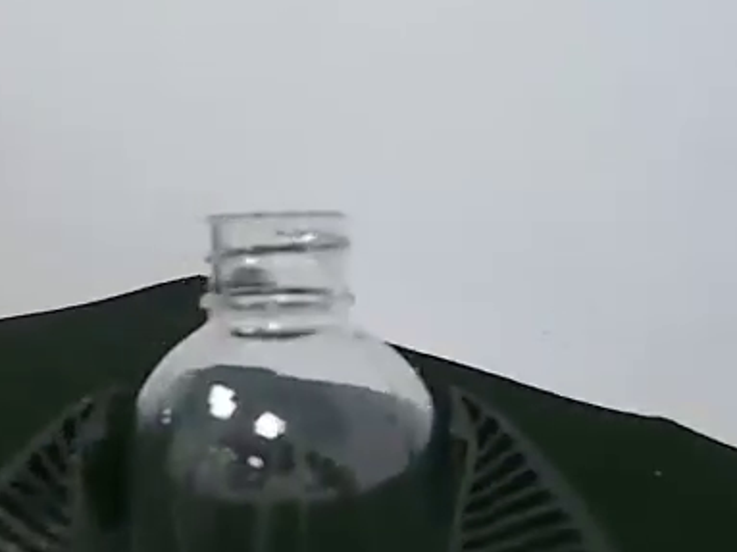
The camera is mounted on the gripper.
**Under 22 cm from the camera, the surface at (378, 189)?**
No

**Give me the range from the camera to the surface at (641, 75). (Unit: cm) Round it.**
40 cm

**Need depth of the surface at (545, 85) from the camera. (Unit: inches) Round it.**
17 in

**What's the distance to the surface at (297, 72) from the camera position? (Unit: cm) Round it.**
48 cm

